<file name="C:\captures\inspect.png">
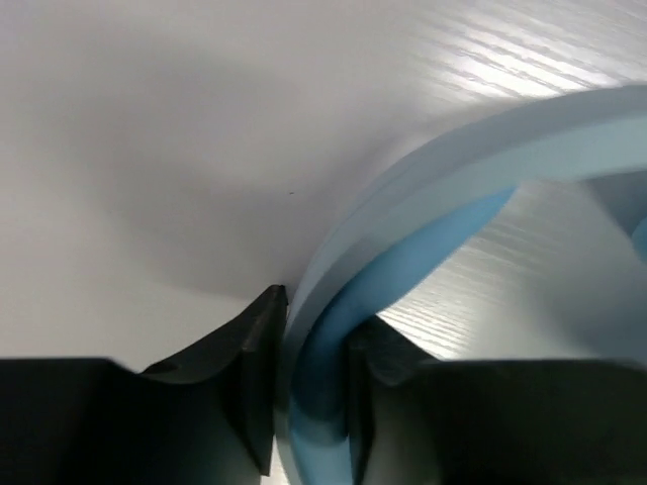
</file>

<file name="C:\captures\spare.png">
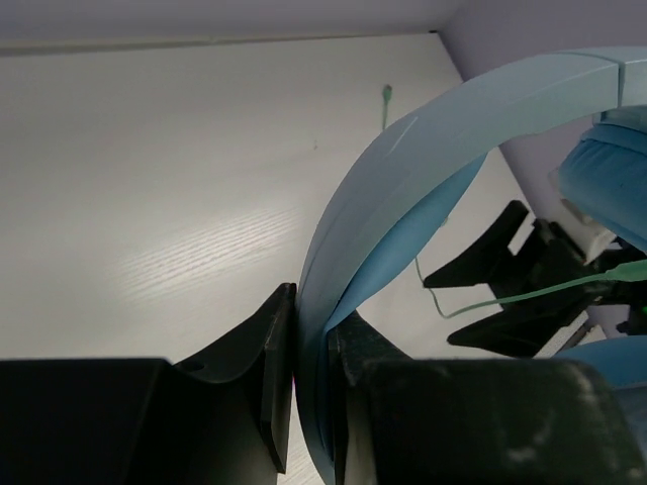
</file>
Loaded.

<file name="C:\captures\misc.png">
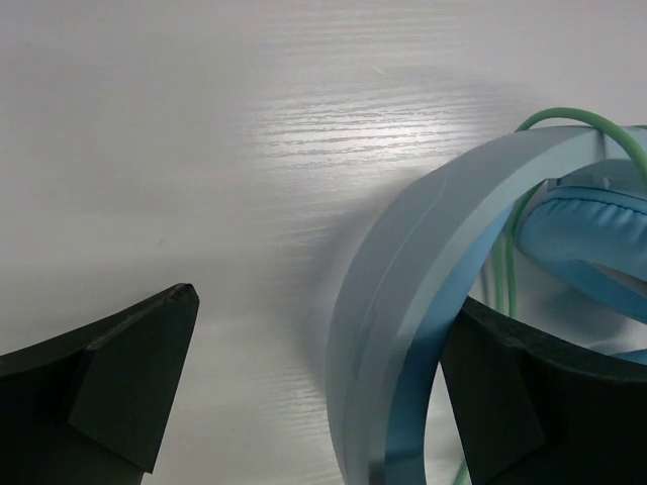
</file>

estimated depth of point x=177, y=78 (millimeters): 172
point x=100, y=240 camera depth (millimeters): 170
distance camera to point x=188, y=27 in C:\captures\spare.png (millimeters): 551
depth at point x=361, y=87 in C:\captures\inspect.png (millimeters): 122
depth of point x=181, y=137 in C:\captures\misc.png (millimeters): 173
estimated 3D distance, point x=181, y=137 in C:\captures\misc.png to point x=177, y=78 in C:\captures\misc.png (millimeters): 25
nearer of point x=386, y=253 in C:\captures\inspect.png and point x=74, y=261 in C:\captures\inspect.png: point x=386, y=253 in C:\captures\inspect.png
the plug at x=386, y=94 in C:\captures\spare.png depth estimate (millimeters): 732
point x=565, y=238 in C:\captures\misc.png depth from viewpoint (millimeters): 160
